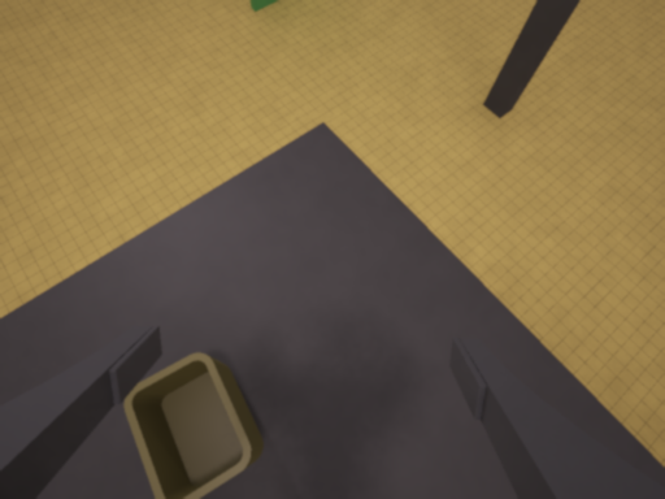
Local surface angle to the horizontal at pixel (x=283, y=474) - 0 deg
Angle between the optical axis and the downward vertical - 23 deg
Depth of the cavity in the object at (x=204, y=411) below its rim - 7 cm
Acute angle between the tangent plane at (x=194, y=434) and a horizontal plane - 0 deg
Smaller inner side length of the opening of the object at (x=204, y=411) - 7 cm
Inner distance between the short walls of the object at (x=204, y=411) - 10 cm
